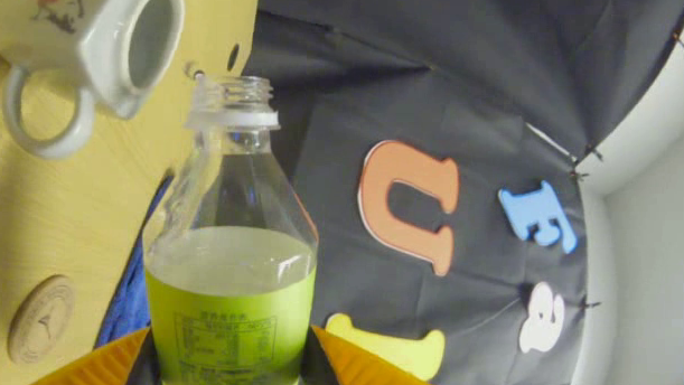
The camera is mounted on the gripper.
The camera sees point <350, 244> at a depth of 75 centimetres.
